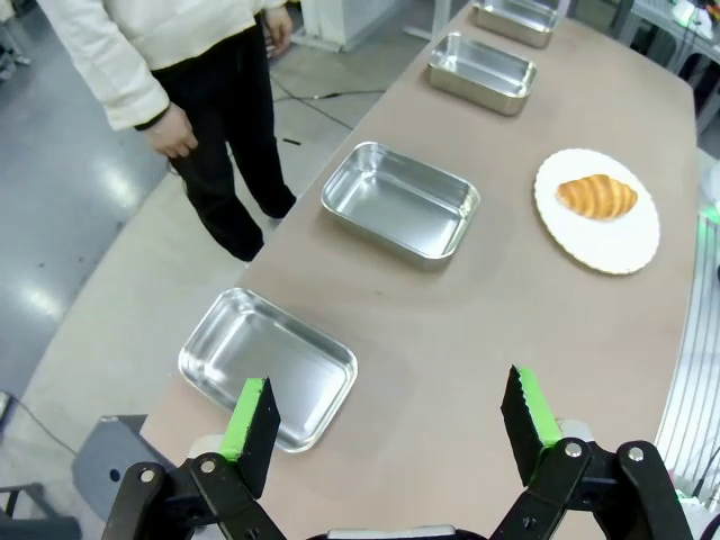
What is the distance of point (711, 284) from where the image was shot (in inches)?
24.88

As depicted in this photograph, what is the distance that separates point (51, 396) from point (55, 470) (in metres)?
0.326

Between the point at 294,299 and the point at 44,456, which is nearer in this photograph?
the point at 294,299

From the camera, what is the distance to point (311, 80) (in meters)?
1.955

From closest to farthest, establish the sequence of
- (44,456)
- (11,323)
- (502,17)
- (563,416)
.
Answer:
(563,416)
(502,17)
(44,456)
(11,323)

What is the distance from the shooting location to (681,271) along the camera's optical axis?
507mm

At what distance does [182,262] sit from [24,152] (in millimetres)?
1732

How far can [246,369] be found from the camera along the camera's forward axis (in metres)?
0.474

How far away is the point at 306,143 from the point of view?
178.0 cm

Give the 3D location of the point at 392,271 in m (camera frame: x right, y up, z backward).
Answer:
(0.041, 0.006, -0.524)

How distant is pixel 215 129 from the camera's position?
89.6 cm

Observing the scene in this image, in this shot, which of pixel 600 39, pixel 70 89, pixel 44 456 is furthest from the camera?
pixel 70 89

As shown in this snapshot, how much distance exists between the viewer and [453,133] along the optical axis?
2.037ft

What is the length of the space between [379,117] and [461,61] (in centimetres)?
22.8

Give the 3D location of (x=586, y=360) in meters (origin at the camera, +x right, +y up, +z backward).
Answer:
(0.292, -0.109, -0.463)

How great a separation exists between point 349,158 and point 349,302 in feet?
0.627

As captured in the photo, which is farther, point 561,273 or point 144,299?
point 144,299

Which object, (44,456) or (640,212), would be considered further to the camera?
(44,456)

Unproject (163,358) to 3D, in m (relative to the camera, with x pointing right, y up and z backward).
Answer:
(-0.753, -0.315, -1.421)

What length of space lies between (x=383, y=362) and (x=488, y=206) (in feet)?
0.887

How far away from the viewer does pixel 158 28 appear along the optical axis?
1.826 feet

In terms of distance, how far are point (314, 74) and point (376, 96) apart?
0.378m

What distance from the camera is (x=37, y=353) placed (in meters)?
1.423
